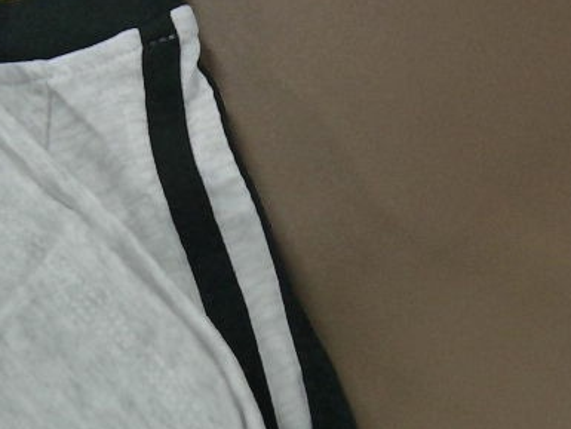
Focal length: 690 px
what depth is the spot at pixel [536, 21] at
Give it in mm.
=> ~211 mm
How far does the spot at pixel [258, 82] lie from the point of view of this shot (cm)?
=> ~20.9 cm
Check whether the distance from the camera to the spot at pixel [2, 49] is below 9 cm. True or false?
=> false
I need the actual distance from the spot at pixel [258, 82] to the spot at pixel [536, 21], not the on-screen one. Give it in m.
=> ~0.082 m
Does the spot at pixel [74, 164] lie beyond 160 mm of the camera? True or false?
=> true
